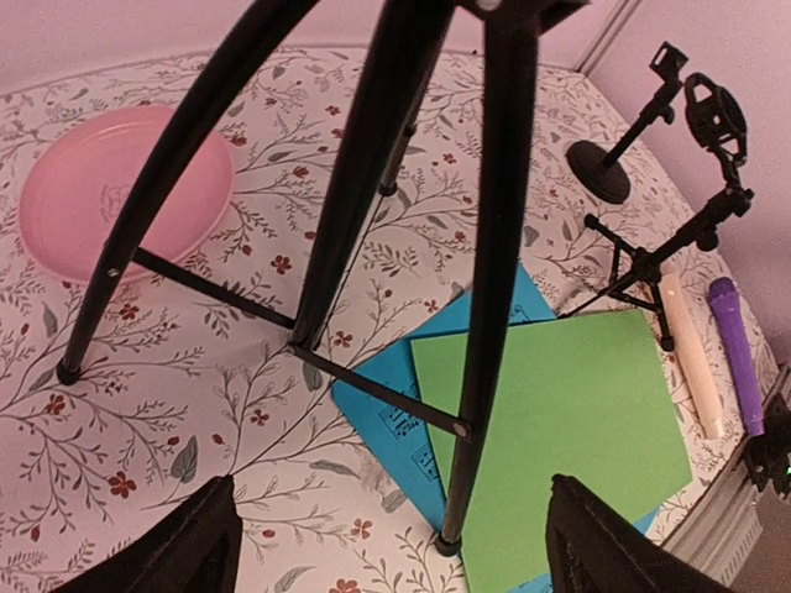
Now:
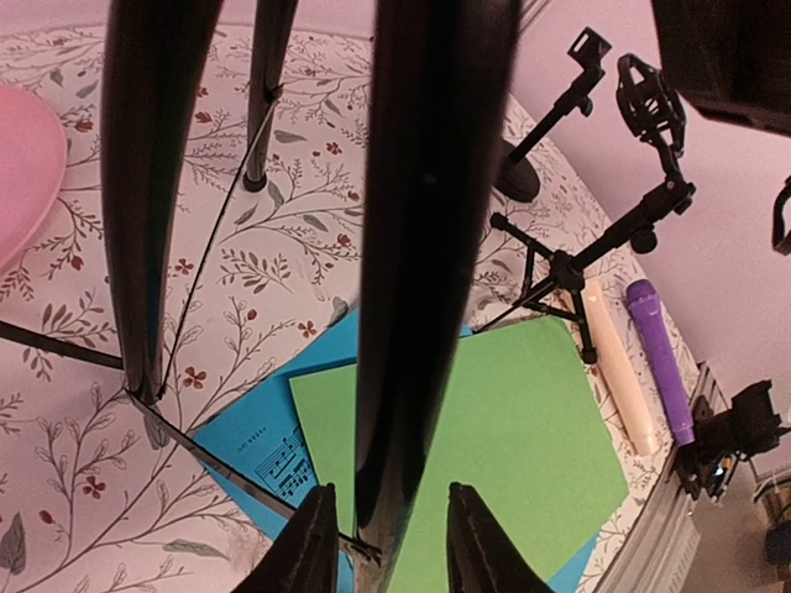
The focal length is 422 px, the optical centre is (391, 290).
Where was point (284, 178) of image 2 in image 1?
[410, 185]
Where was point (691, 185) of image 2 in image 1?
[749, 191]
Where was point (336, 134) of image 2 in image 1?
[451, 145]
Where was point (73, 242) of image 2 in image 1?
[242, 234]
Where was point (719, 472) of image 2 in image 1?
[789, 471]
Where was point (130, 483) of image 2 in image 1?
[288, 415]
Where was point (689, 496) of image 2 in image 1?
[754, 486]
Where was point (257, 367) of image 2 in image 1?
[392, 333]
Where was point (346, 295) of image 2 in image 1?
[462, 281]
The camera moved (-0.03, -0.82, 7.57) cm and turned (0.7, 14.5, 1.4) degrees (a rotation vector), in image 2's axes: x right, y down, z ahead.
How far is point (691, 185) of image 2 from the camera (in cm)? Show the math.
In image 1: (749, 191)
Lens distortion: too large to triangulate
Depth ≈ 26.4 cm
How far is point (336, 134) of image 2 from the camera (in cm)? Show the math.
In image 1: (451, 145)
Lens distortion: too large to triangulate
Depth ≈ 39.8 cm
